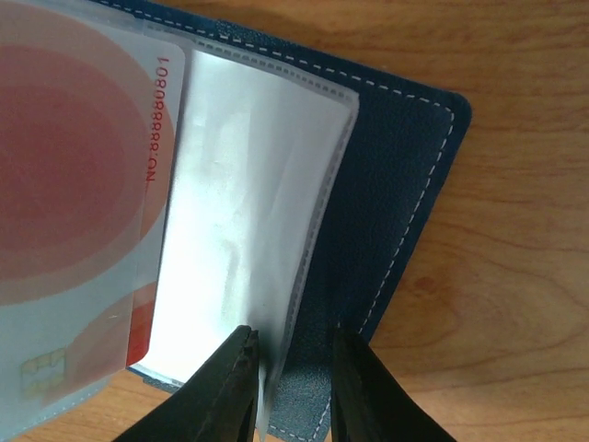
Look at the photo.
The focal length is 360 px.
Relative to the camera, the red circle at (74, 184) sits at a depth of 3 inches.
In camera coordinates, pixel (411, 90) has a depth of 3 inches.
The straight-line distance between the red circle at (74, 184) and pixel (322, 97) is 2 inches.
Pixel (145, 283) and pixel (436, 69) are 4 inches apart.
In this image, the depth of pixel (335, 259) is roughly 4 inches.
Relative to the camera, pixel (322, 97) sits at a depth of 3 inches.
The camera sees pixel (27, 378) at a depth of 3 inches.
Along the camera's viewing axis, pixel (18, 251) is 3 inches out.
